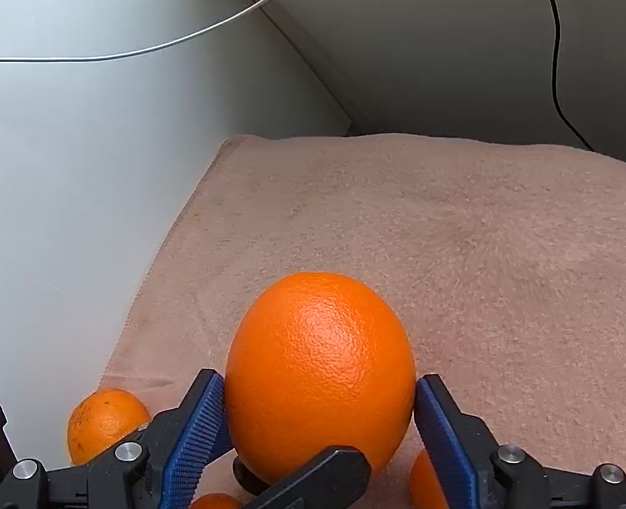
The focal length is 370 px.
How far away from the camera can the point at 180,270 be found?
0.933 feet

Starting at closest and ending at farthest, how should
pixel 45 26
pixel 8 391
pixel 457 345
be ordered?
pixel 457 345 < pixel 45 26 < pixel 8 391

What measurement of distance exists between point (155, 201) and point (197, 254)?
6.5cm

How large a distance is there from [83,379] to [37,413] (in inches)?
2.16

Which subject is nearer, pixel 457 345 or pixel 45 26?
pixel 457 345

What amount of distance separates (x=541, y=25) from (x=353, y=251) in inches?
8.65

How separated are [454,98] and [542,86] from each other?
95mm

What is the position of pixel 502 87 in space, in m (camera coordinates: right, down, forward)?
(0.164, -0.149, 0.272)

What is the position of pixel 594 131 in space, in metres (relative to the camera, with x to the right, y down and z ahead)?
(0.244, -0.113, 0.245)

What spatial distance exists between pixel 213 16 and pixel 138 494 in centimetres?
36.9

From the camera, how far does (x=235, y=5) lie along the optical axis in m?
0.31

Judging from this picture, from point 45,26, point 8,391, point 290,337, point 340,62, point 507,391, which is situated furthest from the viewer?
point 340,62

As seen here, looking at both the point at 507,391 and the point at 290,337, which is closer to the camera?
the point at 290,337

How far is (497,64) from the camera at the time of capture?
25.4 centimetres

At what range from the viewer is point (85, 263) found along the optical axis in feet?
0.84

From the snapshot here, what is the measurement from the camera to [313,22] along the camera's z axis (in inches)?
12.64

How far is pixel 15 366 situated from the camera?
215mm

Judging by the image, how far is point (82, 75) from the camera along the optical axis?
22.5cm

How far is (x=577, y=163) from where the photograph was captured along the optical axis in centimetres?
14.4

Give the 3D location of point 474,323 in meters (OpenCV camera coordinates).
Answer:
(0.068, 0.028, 0.144)

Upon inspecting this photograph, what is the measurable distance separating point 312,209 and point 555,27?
8.88 inches

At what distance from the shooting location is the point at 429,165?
7.65 inches

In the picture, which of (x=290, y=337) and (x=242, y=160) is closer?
(x=290, y=337)
